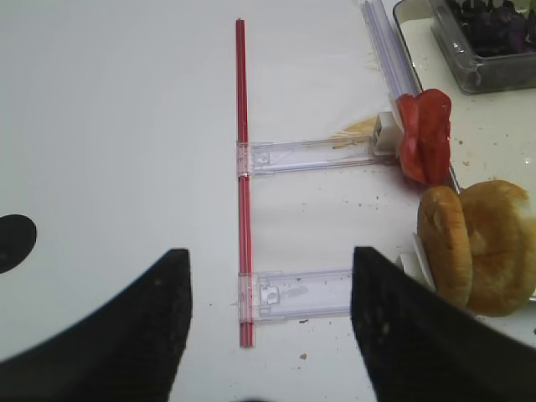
Q1. What's the left-right separation from the fingertips to the bun halves located at x=482, y=248?
A1. 0.144 m right

Q2. In the direction the gripper is pointing, how far off is the bun halves located at x=482, y=248?
A2. 0.138 m

